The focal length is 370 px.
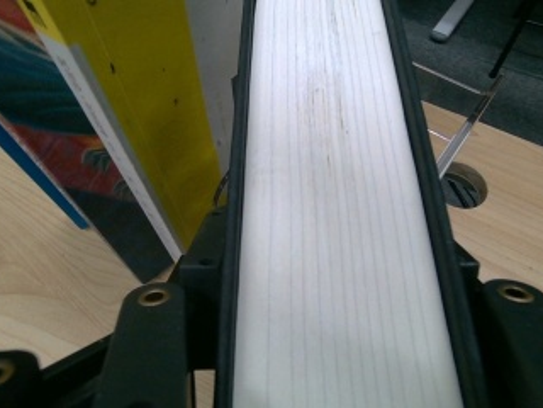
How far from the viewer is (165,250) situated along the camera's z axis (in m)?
0.267

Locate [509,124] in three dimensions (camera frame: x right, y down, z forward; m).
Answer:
(0.813, -0.269, 1.225)

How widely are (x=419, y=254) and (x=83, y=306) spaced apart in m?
0.267

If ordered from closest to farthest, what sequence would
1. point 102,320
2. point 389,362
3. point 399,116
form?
1. point 389,362
2. point 399,116
3. point 102,320

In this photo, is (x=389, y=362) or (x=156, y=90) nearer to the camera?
(x=389, y=362)

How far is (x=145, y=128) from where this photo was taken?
13.9 cm

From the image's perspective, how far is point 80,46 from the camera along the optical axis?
10.4cm

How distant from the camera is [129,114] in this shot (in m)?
0.130

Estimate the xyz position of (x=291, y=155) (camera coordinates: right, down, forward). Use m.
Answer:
(0.004, -0.011, 0.082)

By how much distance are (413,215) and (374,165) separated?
1.4 cm

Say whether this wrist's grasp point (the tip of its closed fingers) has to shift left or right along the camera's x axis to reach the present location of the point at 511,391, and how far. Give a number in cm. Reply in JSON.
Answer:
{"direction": "right", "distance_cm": 2.5}

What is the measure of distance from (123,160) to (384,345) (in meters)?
0.122

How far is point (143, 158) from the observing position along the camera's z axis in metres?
0.147

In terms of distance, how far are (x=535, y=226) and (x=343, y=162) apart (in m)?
0.296

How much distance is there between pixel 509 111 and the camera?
125.8 centimetres

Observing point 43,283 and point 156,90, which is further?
point 43,283

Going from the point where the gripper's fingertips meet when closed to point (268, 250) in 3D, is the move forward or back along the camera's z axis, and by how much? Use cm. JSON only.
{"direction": "back", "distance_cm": 4.0}

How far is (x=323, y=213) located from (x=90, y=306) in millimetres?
251

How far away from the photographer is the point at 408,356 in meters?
0.062

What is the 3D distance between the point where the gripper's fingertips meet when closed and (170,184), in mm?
82

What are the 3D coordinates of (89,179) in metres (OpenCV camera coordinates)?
(-0.093, -0.013, 0.190)

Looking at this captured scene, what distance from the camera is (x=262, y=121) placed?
3.39 inches

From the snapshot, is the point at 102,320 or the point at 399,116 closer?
the point at 399,116

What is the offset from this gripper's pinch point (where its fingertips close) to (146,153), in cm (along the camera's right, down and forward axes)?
(-6.1, -2.6, 3.5)

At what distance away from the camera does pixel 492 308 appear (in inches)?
2.54

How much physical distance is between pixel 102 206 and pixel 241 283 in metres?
0.163

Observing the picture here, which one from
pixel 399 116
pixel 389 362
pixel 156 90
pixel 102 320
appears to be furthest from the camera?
pixel 102 320
